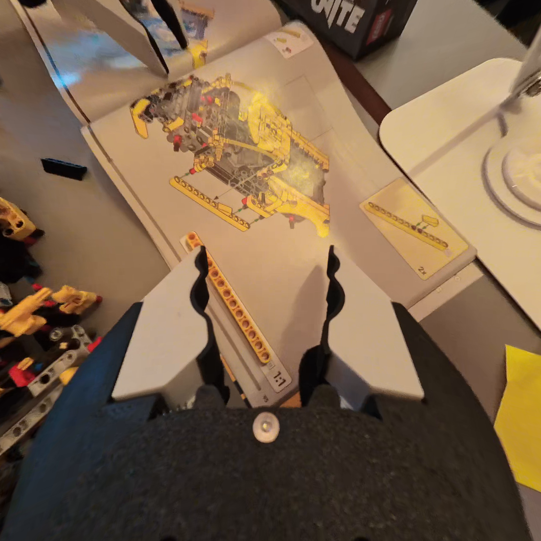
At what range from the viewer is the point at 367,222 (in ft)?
0.574

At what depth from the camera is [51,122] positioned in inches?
7.74

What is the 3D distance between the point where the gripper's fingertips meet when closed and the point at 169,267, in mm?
76

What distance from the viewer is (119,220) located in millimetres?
176

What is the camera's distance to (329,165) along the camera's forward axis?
0.184 metres

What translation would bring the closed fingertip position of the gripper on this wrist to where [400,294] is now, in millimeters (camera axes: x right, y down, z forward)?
(94, 32, 10)

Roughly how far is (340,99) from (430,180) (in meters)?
0.099

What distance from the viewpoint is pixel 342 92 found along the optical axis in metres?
0.186

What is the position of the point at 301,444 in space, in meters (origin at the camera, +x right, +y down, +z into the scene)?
(0.006, 0.036, 0.047)

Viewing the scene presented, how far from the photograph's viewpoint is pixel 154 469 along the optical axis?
0.143ft

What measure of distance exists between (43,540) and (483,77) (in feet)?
1.179

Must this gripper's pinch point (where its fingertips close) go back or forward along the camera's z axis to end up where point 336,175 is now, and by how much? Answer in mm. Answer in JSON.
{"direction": "forward", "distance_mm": 31}

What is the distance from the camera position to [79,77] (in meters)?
0.170

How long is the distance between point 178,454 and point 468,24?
15.65 inches

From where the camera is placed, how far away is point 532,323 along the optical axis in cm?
15.9

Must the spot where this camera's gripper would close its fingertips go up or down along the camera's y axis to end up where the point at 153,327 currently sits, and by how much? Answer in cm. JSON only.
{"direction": "down", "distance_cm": 3.5}

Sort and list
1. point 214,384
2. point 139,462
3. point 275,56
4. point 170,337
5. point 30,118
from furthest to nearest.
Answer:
1. point 30,118
2. point 275,56
3. point 214,384
4. point 170,337
5. point 139,462

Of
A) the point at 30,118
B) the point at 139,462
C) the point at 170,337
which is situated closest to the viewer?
the point at 139,462

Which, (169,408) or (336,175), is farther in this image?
(336,175)

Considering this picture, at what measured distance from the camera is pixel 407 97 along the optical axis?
0.674ft

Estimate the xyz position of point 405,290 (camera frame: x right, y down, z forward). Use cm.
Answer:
(9.7, 1.4, 16.3)

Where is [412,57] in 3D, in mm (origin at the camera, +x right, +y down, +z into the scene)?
(135, -202, 216)

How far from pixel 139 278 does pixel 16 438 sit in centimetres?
10.4

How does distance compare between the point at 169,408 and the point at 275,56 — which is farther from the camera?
the point at 275,56

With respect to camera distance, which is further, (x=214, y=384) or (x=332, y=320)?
(x=214, y=384)

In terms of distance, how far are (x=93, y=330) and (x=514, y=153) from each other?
0.342 meters
